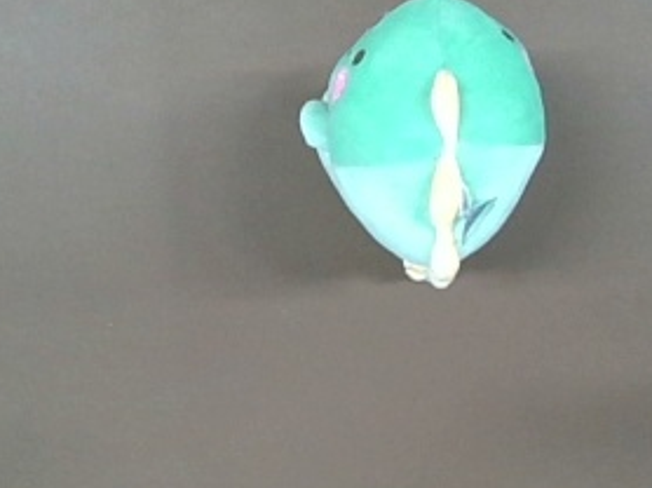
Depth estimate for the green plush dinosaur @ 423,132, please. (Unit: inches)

15.6 in.

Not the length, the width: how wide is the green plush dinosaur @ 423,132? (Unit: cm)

10.9 cm.

